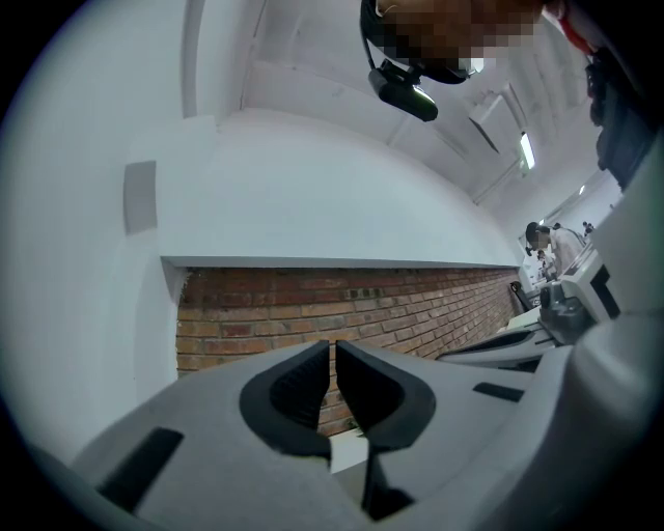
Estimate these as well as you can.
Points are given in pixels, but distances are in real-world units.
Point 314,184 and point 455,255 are 109.1 cm apart.
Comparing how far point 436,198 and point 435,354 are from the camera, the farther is point 436,198.
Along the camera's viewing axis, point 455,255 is 98.4 cm out.
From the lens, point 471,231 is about 142.7 cm away.
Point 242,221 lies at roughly 51.3 cm from the camera.
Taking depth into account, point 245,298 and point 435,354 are 99.3 cm apart.
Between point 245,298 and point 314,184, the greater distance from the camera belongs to point 314,184.
